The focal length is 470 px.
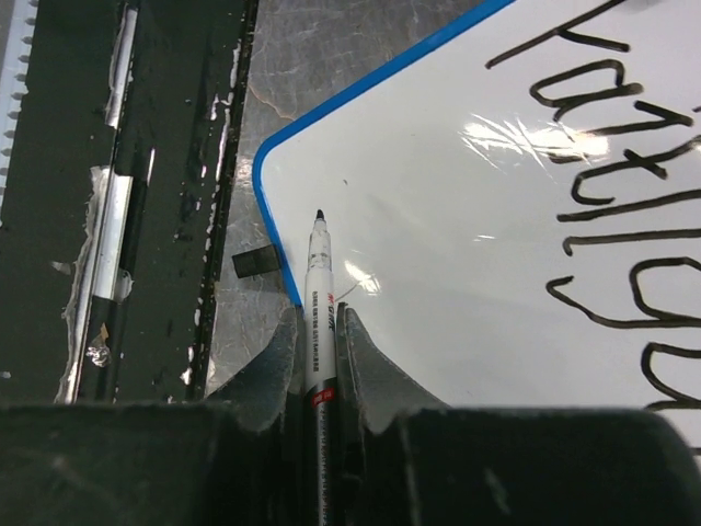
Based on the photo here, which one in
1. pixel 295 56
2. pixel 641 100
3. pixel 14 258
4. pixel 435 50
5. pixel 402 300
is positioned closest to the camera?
pixel 641 100

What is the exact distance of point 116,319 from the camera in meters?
0.26

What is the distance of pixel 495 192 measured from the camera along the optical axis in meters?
0.19

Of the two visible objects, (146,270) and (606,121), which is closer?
(606,121)

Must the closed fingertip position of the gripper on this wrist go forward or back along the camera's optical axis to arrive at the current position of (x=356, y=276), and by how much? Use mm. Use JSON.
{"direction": "forward", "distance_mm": 76}

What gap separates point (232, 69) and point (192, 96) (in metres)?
0.03

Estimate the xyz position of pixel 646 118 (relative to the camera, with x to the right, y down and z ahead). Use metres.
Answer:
(0.098, -0.048, 0.160)

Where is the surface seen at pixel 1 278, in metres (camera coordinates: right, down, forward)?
(-0.189, 0.009, 0.246)

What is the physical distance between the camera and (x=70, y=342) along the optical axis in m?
0.25

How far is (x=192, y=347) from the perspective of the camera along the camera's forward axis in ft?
0.85

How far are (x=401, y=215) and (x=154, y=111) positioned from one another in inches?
6.33

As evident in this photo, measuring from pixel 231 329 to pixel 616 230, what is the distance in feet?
0.63

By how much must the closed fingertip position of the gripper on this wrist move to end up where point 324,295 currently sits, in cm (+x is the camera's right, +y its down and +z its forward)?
(0.0, -0.7, 0.2)

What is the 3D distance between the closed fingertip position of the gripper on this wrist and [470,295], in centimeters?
7.6

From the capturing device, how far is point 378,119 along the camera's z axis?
20.8 centimetres

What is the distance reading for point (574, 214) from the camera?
0.17m

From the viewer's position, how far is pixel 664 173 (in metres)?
0.16

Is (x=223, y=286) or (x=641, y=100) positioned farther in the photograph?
(x=223, y=286)

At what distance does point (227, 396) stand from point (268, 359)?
0.066 ft

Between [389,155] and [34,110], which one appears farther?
[34,110]

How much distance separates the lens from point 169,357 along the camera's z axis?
25.8cm

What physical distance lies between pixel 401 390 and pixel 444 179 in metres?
0.13

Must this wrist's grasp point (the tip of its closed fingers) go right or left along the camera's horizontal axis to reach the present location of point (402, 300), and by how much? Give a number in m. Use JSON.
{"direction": "right", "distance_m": 0.031}

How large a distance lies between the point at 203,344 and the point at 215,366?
0.55 inches

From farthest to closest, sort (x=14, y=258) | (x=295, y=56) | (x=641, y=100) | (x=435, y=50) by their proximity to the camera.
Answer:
1. (x=295, y=56)
2. (x=14, y=258)
3. (x=435, y=50)
4. (x=641, y=100)

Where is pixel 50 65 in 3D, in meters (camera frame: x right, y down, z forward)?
(-0.168, -0.111, 0.257)

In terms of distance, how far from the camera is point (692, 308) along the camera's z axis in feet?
0.53
